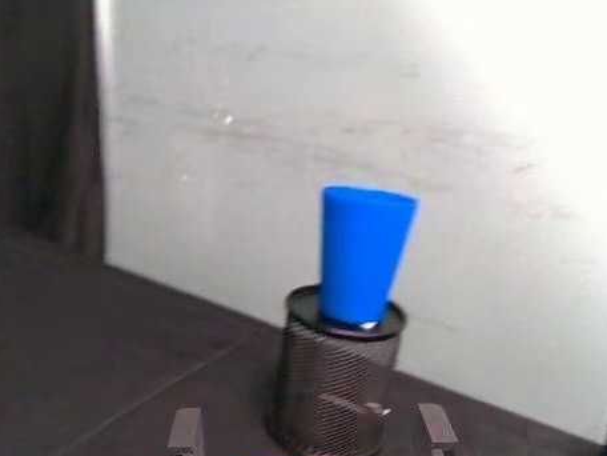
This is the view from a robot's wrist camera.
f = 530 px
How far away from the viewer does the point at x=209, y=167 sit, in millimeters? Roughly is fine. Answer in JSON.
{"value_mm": 919}
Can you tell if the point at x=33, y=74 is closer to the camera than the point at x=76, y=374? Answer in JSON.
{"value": false}
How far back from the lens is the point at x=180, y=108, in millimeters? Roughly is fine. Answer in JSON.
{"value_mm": 932}
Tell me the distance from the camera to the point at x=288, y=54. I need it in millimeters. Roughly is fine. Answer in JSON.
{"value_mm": 809}
